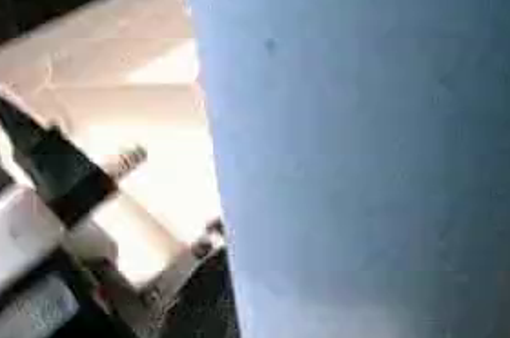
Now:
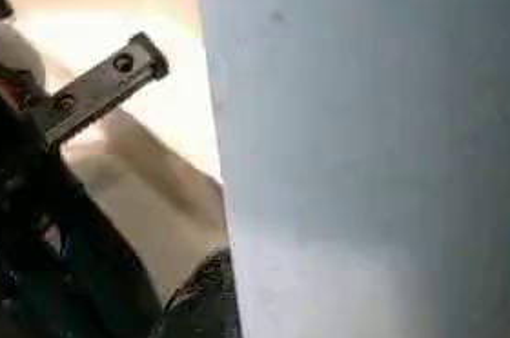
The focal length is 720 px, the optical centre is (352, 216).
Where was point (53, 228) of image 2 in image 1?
out of view
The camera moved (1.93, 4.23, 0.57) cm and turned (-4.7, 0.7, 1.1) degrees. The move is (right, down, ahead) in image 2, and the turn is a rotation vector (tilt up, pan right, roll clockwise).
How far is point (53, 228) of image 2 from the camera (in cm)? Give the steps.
Match in image 1: out of view, so can't triangulate
Depth by eye ≈ 23.8 cm
